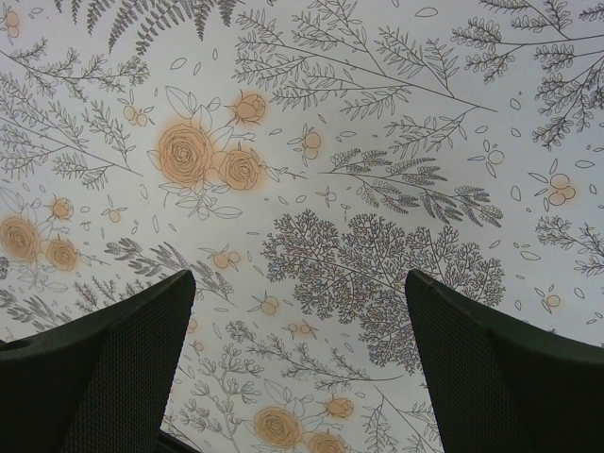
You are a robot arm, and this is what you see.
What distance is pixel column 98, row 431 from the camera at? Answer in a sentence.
The depth is 8.1 cm.
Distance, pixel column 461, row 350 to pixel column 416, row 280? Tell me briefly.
Around 4.2 cm.
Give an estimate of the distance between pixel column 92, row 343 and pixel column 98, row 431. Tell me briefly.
About 2.0 cm.
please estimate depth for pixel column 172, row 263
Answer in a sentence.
I'd estimate 27.5 cm.
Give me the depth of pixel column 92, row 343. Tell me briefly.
Roughly 7.8 cm.
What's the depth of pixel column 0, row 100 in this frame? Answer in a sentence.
The camera is 27.3 cm from pixel column 0, row 100.
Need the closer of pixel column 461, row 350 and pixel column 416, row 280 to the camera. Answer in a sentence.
Pretty sure it's pixel column 461, row 350.
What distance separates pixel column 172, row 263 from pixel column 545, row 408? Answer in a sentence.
They're about 25.4 cm apart.
